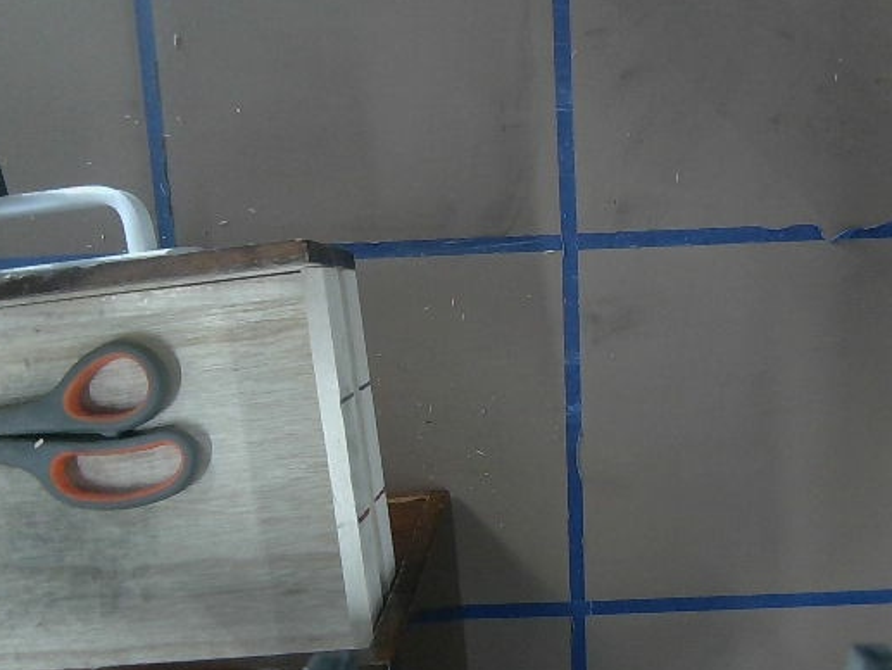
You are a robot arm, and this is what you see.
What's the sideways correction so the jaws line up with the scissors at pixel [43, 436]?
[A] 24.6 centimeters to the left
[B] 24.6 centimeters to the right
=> A
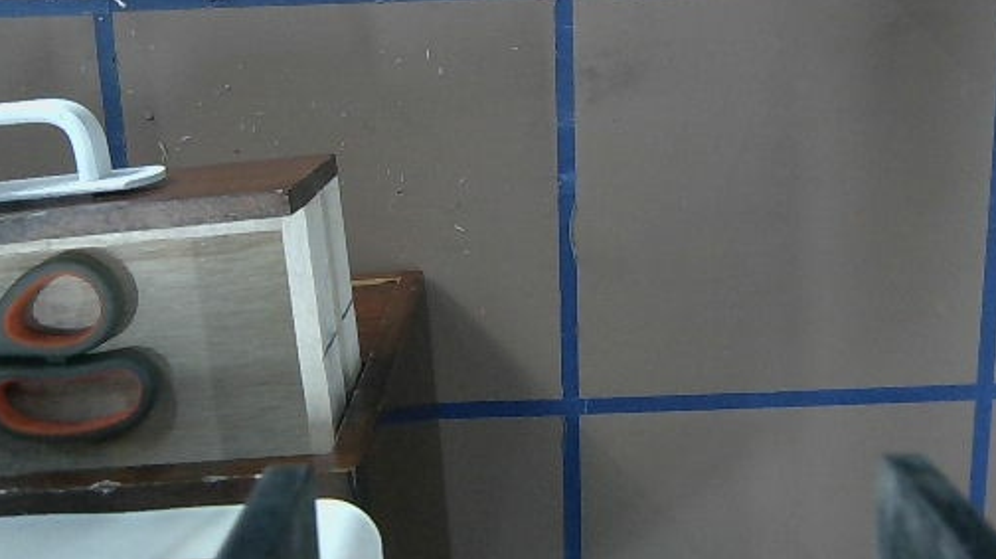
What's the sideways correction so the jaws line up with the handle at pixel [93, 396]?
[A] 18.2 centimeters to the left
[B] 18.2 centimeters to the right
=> A
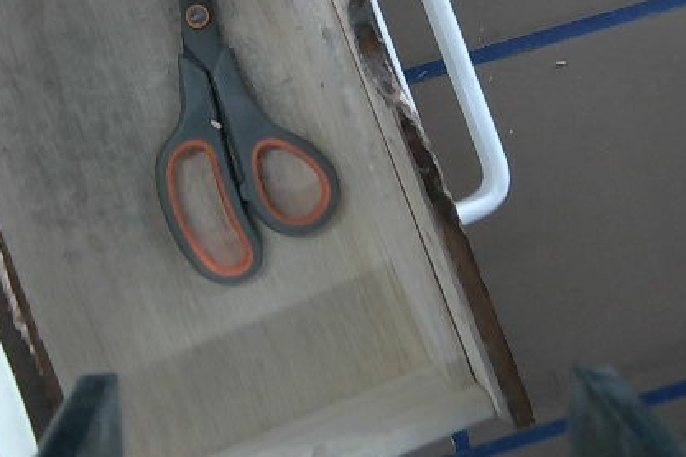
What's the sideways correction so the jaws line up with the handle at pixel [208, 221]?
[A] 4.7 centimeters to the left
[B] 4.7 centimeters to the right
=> A
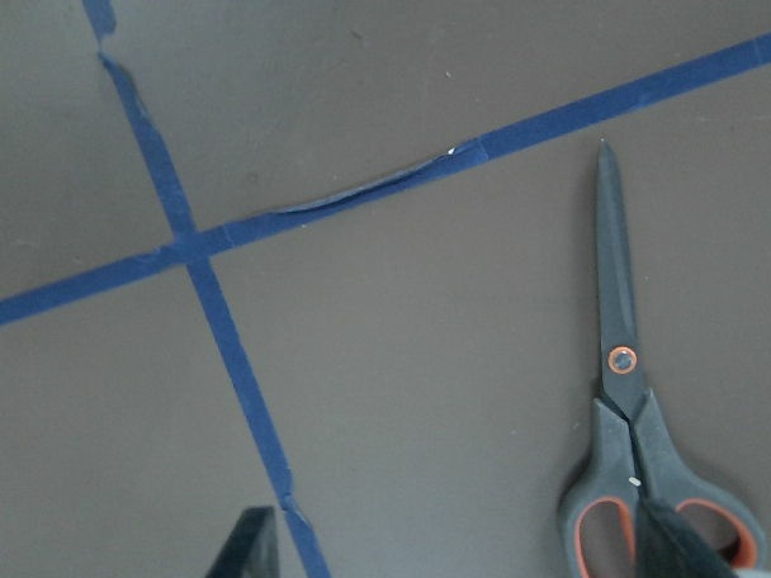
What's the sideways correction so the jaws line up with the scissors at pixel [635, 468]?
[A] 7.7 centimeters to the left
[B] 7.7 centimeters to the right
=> B
